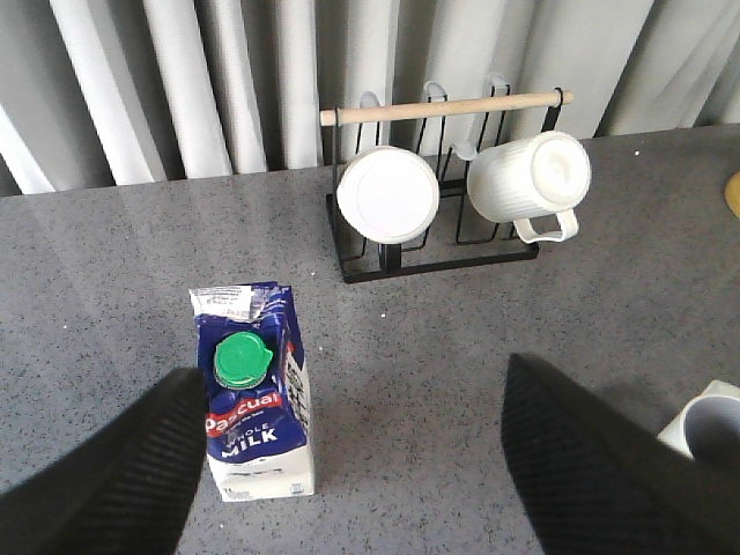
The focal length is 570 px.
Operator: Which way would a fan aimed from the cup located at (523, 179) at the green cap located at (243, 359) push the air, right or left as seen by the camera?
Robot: left
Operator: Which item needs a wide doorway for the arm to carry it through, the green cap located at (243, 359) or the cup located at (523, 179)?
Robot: the cup
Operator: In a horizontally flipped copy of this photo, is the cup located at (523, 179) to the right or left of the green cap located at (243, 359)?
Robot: left
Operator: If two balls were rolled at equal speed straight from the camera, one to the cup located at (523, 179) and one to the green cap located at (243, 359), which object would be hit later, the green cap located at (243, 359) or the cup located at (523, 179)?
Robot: the cup
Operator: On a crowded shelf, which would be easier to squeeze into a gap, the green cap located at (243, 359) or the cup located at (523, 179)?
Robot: the green cap
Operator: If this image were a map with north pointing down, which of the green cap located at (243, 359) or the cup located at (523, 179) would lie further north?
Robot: the green cap
